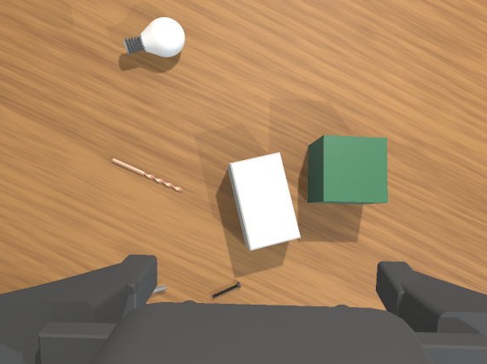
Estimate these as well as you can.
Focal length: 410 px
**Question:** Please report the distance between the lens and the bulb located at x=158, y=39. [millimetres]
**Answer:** 315

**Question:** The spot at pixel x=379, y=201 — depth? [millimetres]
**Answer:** 297

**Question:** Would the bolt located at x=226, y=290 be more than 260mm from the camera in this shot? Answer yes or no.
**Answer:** yes

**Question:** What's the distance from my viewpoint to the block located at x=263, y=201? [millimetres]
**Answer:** 302

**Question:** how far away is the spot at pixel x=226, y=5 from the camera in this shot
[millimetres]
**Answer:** 350

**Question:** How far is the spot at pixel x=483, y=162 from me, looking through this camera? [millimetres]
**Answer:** 359

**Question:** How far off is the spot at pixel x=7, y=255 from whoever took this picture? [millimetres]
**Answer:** 321

